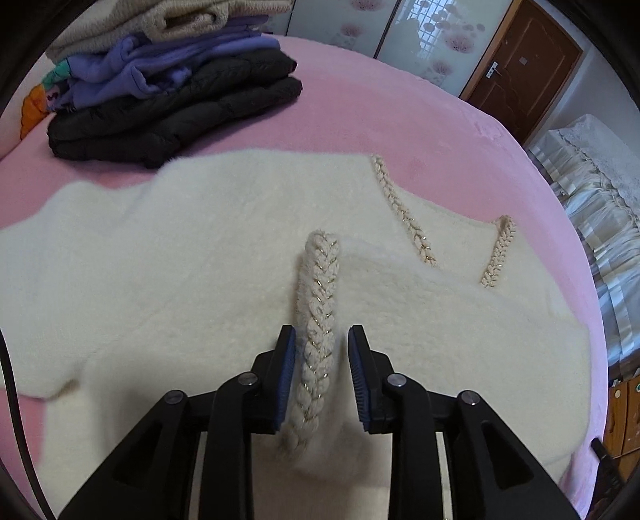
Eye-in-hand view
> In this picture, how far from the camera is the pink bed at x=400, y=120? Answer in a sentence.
The picture puts the pink bed at x=400, y=120 at a depth of 35.6 cm.
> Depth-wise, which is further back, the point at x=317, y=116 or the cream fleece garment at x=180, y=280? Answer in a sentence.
Ranking the point at x=317, y=116 and the cream fleece garment at x=180, y=280 by depth, the farther comes out as the point at x=317, y=116.
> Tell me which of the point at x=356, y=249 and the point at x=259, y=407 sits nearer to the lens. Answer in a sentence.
Between the point at x=356, y=249 and the point at x=259, y=407, the one more in the foreground is the point at x=259, y=407.
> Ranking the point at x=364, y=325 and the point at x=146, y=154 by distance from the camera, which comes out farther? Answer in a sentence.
Comparing how far the point at x=364, y=325 and the point at x=146, y=154 are from the camera, the farther is the point at x=146, y=154.
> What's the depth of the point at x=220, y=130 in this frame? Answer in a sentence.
The depth at the point at x=220, y=130 is 22.9 cm.
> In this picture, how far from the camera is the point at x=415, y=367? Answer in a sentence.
Along the camera's viewing axis, the point at x=415, y=367 is 12.9 cm out.
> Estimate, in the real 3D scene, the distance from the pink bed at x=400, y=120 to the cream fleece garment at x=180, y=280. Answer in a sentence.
The vector from the pink bed at x=400, y=120 to the cream fleece garment at x=180, y=280 has a length of 41.9 cm.
